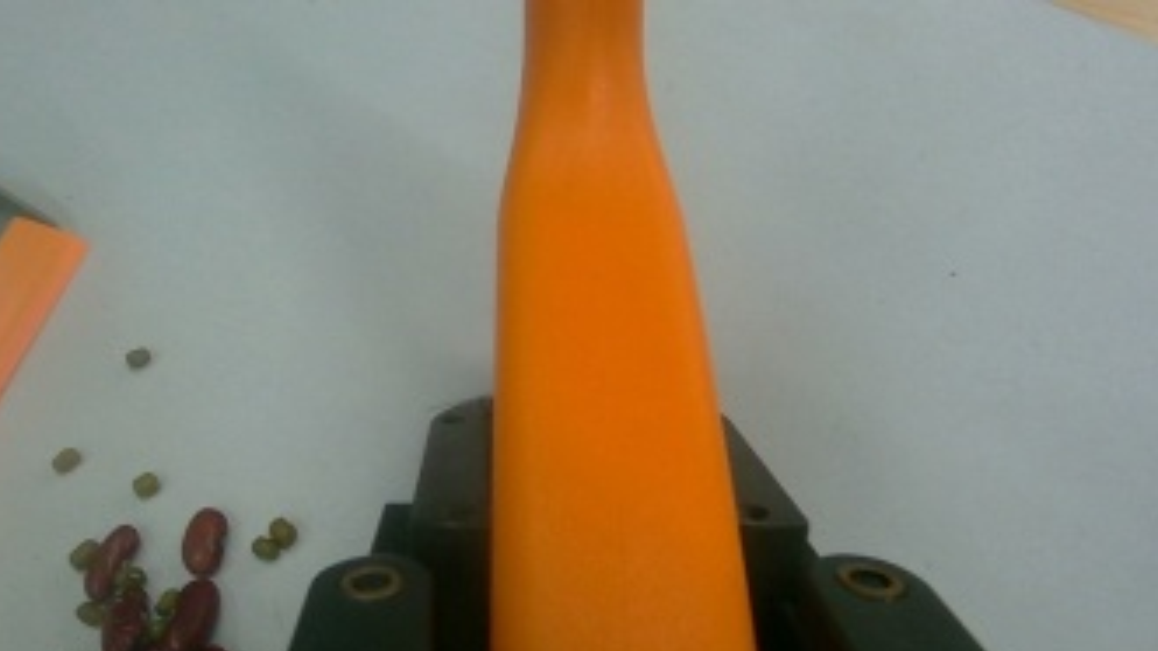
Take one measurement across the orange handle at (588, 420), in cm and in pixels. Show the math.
Physical size ~ 2.4 cm
Opposite edges: (495, 420), (718, 420)
Size in pixels = 718 - 495 = 223 px
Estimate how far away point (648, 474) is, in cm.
7.7
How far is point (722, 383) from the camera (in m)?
0.154
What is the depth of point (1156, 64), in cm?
19.1
